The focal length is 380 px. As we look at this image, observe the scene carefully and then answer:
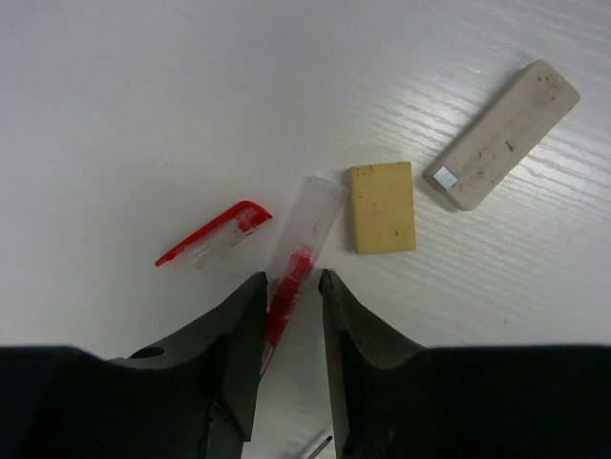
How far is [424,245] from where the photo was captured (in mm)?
145

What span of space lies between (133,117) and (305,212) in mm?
77

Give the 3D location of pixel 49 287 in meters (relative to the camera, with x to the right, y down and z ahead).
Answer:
(-0.109, 0.023, 0.157)

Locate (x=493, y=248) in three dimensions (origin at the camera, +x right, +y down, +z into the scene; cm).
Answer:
(7.1, 0.6, 14.4)

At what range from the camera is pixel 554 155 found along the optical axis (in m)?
0.139

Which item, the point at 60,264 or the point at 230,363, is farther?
the point at 60,264

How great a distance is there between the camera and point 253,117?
0.144 metres

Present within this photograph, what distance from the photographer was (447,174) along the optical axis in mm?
131

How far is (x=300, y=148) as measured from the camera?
0.144 meters

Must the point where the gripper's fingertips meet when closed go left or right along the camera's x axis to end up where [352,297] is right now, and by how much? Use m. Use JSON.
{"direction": "right", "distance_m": 0.019}

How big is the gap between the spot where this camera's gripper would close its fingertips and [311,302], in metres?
0.011

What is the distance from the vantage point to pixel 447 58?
13.7cm

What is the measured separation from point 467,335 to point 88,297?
15.6 centimetres

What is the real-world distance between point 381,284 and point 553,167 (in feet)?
0.254

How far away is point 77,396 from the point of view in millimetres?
34

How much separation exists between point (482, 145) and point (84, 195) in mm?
153

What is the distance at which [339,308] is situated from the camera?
4.14 inches

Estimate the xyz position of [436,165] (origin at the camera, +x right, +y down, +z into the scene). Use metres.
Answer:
(0.047, -0.024, 0.136)

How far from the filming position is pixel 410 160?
142mm

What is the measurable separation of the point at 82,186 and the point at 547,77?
0.583ft

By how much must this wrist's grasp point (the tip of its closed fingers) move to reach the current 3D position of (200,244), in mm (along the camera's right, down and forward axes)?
(-37, -14, 1)

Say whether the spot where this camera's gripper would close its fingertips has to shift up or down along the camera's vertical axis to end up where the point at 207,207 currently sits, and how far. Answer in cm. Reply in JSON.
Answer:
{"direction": "up", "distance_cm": 2.9}

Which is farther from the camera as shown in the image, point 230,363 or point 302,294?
point 302,294

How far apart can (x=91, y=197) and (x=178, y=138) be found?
44mm

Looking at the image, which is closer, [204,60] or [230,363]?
[230,363]
